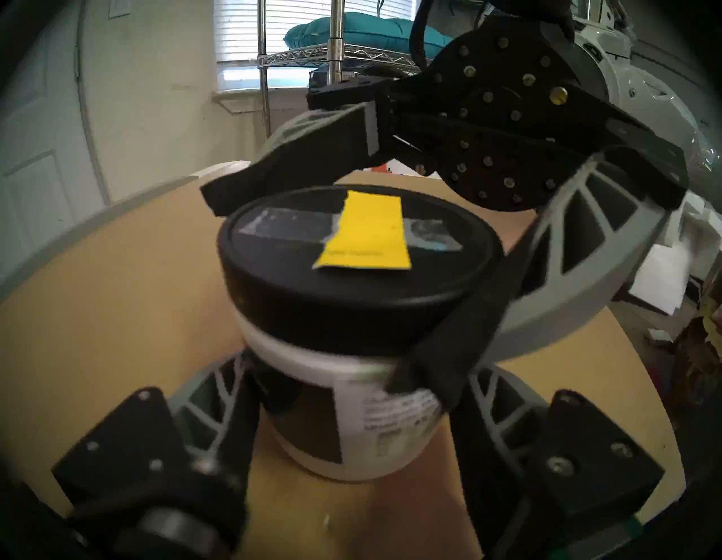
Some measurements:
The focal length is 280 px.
The estimated distance from the printed label seen at (390, 414) to the yellow tape strip seen at (367, 230) is 4.8 cm.
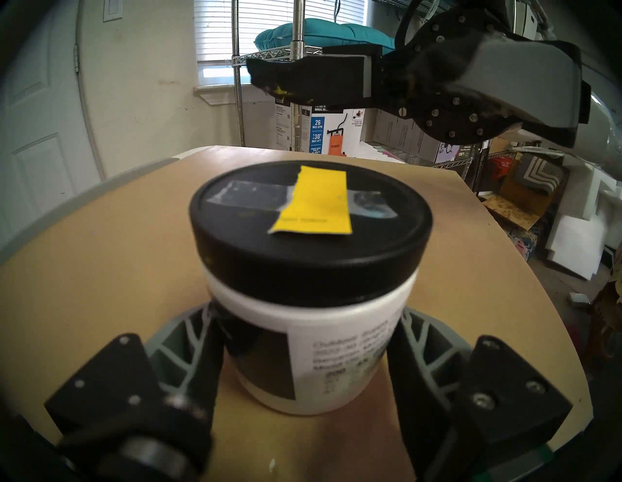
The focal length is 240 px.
The estimated distance from pixel (243, 457) to pixel (371, 85) is 20.2 cm.
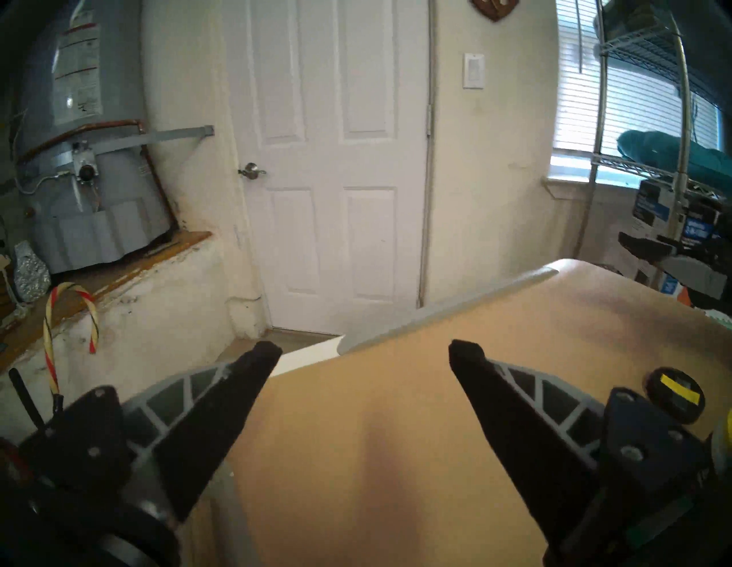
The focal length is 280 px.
The estimated distance from pixel (234, 135) to pixel (278, 398) is 123.4 cm.
